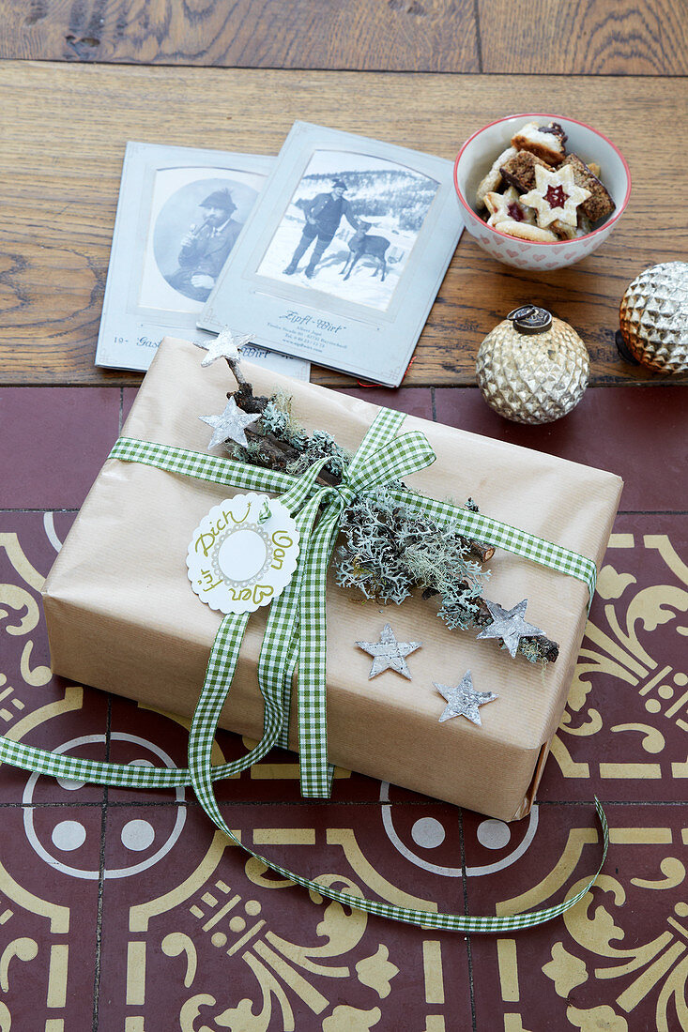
Checking the wrapped gift box against the bowl of cookies at (541,189), the one with less depth is the wrapped gift box.
A grasp on the bowl of cookies at (541,189) requires a jaw opening of about 11.6 centimeters.
In the real world, the longest dimension of the wrapped gift box is about 30.0 centimeters.
From the look of it, the vintage photograph postcard at (341,254) is 99.1 centimeters from the camera.
